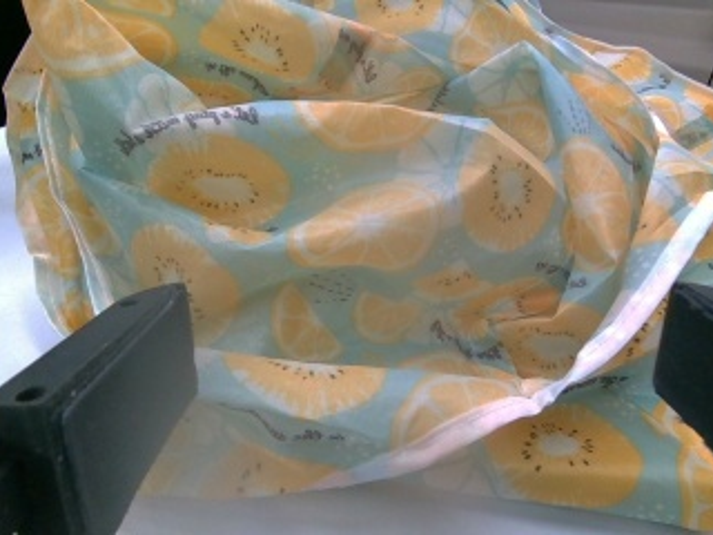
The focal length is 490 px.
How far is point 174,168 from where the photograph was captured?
167mm

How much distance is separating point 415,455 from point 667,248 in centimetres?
10.9

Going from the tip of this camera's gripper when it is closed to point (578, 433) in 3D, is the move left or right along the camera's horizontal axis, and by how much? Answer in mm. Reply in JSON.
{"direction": "right", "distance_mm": 63}

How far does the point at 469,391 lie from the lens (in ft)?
0.46

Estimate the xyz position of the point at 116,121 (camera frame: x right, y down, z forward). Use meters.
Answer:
(-0.078, -0.048, 0.161)

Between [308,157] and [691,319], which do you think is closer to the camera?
[691,319]

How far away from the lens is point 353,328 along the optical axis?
0.19m

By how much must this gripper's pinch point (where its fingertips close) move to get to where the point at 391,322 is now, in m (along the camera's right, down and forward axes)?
(0.000, 0.015, 0.080)

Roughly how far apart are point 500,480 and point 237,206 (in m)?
0.13

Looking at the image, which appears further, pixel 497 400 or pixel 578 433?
pixel 578 433

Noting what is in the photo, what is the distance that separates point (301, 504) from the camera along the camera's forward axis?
0.548 feet

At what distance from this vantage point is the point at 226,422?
14.3 cm

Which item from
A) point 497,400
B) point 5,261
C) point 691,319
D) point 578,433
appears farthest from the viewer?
point 5,261

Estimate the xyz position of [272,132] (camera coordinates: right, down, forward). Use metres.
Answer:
(-0.028, -0.046, 0.166)

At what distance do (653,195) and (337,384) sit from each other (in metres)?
0.14

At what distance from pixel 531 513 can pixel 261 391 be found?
9.8 cm

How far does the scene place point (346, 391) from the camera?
0.452 ft

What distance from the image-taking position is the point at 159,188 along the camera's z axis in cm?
16.9

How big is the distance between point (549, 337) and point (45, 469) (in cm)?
17.6

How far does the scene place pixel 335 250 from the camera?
170 mm

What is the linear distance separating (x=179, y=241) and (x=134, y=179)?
0.03 m

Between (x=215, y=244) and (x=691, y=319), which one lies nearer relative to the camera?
(x=691, y=319)

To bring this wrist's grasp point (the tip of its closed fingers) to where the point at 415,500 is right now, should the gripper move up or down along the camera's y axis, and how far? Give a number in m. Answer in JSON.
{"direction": "down", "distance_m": 0.072}

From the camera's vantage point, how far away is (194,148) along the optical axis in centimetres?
16.4

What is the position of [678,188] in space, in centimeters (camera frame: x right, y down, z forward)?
(12.0, -2.9, 17.3)

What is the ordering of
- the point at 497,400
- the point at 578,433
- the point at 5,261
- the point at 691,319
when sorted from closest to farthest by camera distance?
the point at 691,319, the point at 497,400, the point at 578,433, the point at 5,261

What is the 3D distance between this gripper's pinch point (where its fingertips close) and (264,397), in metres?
0.06
